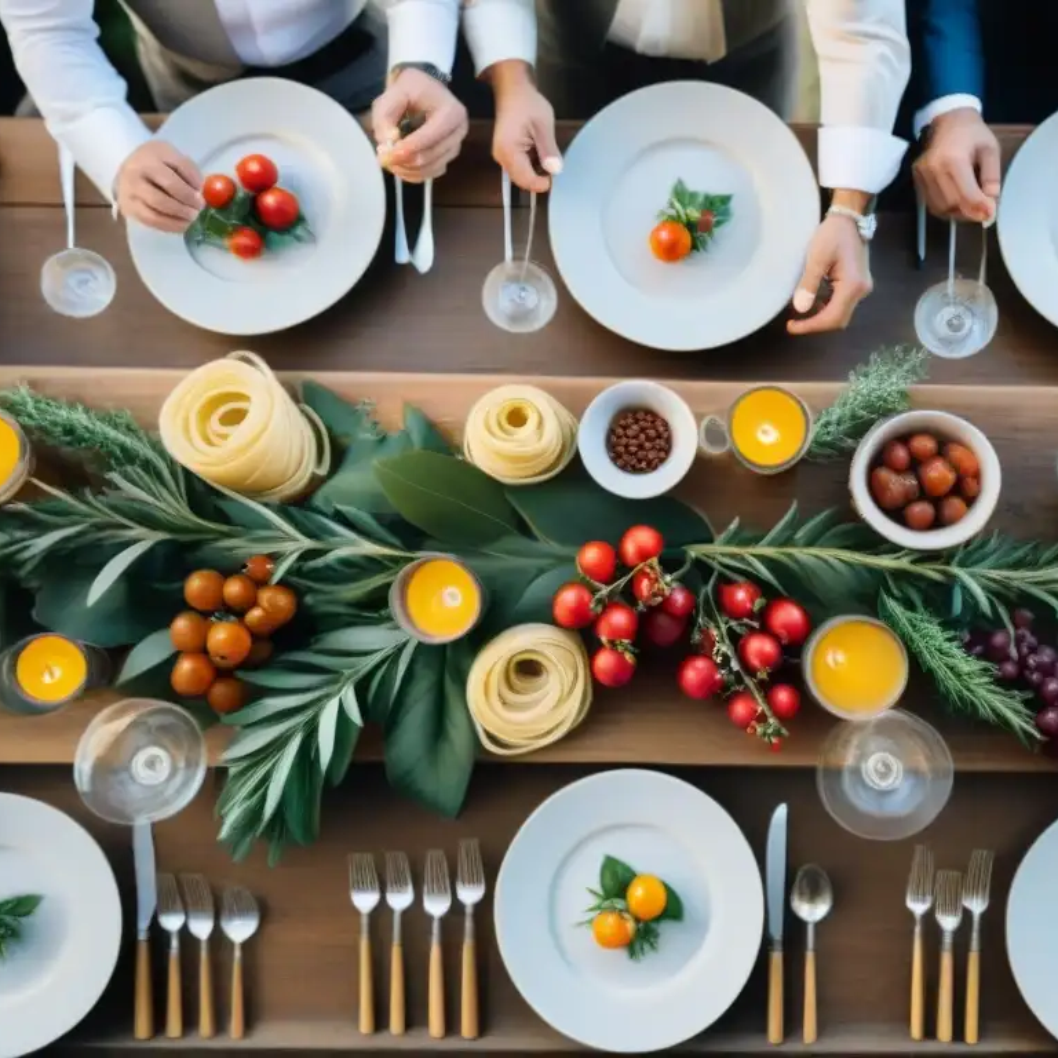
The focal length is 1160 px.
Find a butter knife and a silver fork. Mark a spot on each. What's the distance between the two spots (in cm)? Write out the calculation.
Butter knife: at (145, 925), depth ≈ 113.3 cm
Silver fork: at (467, 951), depth ≈ 114.0 cm
Offset across the image ≈ 31.5 cm
Depth offset = 114.0 − 113.3 = 0.7 cm
Straight-line distance = √(offset across the image² + depth offset²) = √(31.5² + 0.7²) = 31.5 cm
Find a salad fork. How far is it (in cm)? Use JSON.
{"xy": [919, 908], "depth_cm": 115.2}
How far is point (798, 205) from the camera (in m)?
1.226
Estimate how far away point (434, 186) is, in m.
1.229
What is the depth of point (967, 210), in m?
1.192
